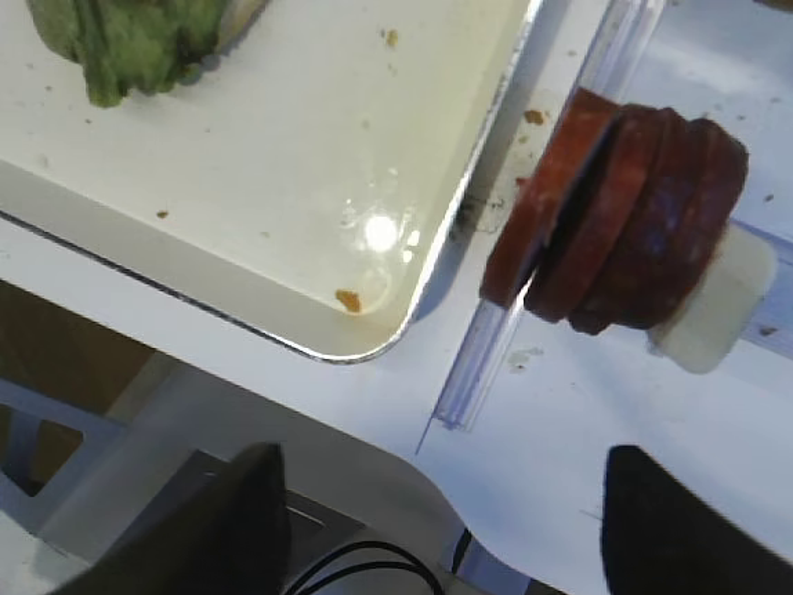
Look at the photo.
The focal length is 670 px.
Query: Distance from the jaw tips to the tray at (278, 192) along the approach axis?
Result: That'd be 14.4 centimeters.
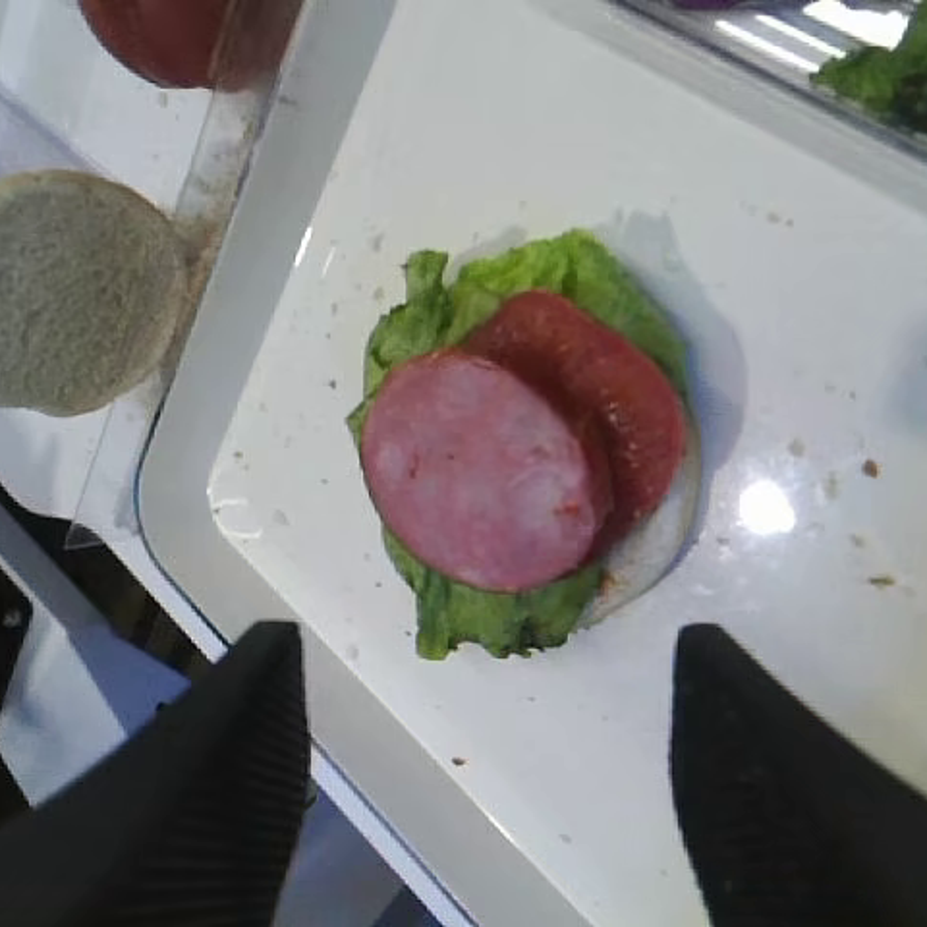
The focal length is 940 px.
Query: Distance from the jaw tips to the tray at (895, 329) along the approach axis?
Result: That'd be 10.7 centimeters.
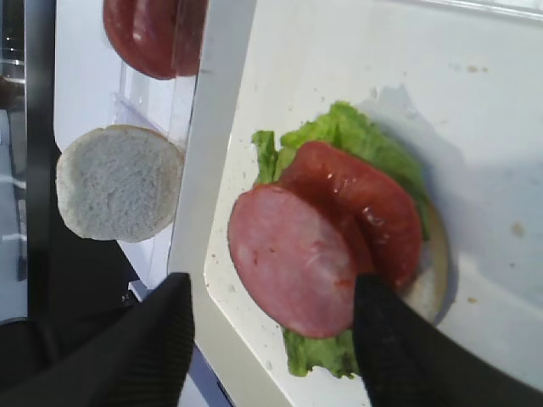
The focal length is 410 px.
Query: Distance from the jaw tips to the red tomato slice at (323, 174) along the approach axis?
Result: That'd be 4.0 centimeters.
